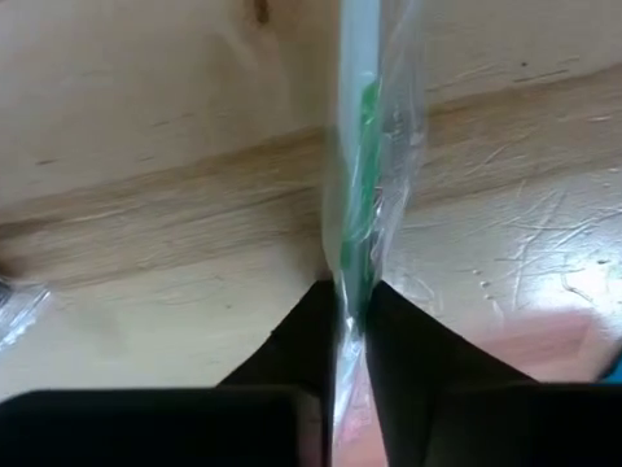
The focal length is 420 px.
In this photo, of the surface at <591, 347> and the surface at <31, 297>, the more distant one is the surface at <591, 347>.
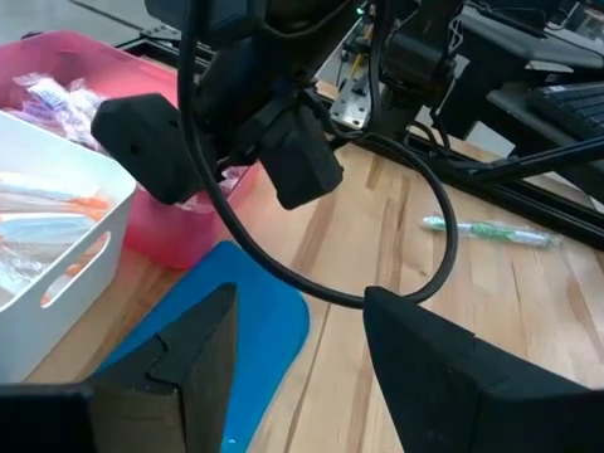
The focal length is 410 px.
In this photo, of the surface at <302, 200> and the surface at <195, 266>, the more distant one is the surface at <195, 266>.
